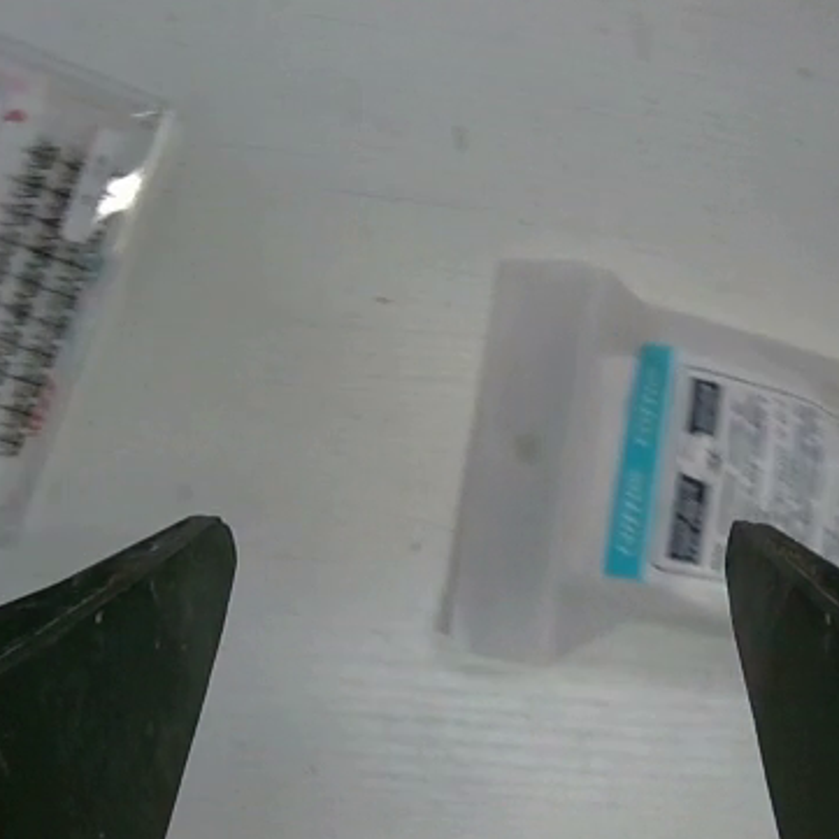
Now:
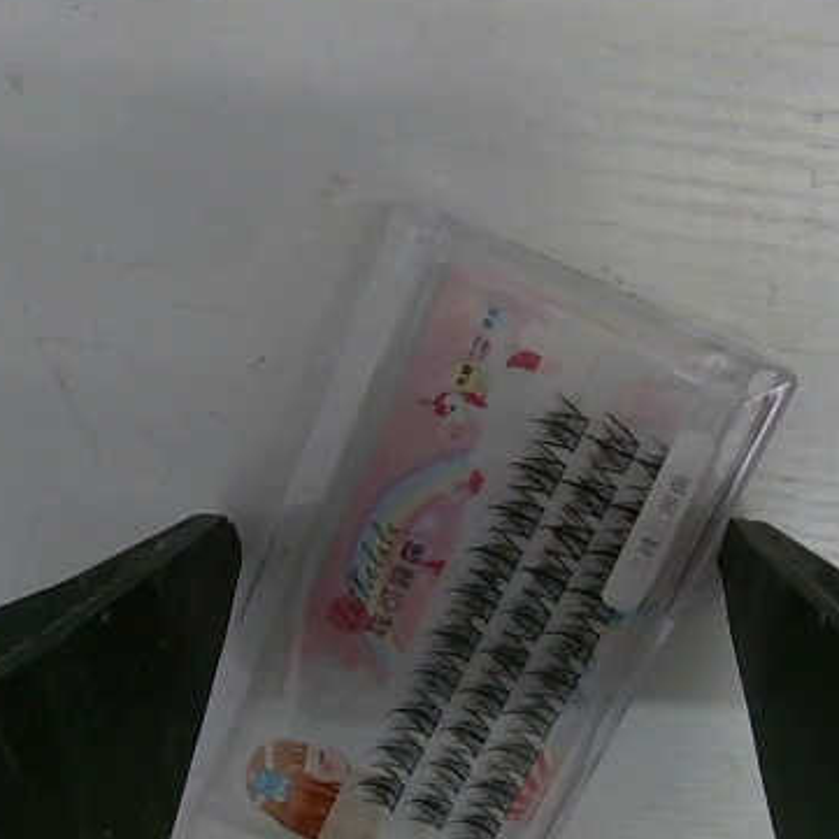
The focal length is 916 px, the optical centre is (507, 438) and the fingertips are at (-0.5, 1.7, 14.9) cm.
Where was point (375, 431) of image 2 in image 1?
out of view
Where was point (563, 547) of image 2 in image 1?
[51, 233]
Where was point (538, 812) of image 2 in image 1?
[48, 424]
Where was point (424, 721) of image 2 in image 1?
out of view
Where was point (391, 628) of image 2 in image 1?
out of view
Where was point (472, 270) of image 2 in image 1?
out of view
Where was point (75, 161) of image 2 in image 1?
out of view
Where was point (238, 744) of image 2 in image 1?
out of view
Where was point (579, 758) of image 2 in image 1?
[71, 378]
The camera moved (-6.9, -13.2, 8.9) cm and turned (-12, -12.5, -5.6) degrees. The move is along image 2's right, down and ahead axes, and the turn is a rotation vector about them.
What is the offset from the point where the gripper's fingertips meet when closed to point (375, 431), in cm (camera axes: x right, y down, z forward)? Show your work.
In image 1: out of view, so can't triangulate
Estimated depth ≈ 14.9 cm
Right of the camera = (x - centre x) × depth / focal length = (375 - 507) × 14.9 / 916 = -2.1 cm
Down from the camera = (y - centre y) × depth / focal length = (431 - 438) × 14.9 / 916 = -0.1 cm
From the fingertips = (right, down, depth) - fingertips = (-2.1, -0.1, 14.9) - (-0.5, 1.7, 14.9) = (-1.6, -1.8, 0.0) cm
Is that point where the fingertips would close? maybe
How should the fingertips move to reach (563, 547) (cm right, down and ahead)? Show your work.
In image 1: (51, 233)
Lens distortion: small
With the camera's turn undone = (51, 233) rotated by (12, 12.5, 5.6) degrees = (287, 9)
Disparity in y = 9 - 547 = -538 px
Pixels from centre = 9 - 438 = -429 px
Depth = (focal length × move down - pixels from centre × move ahead) / disparity = (916 × (-13.2) - (-429) × 8.9) / (-538) = (-12091.2 - (-3818.1)) / (-538) = -8273.1 / (-538) = 15.4 cm
Right of the camera = (x - centre x) × depth / focal length = (563 - 507) × 15.4 / 916 = 0.9 cm
Down from the camera = (y - centre y) × depth / focal length = (547 - 438) × 15.4 / 916 = 1.8 cm
From the fingertips = (right, down, depth) - fingertips = (0.9, 1.8, 15.4) - (-0.5, 1.7, 14.9) = (1.4, 0.1, 0.5) cm
Is that point where the fingertips would close? yes
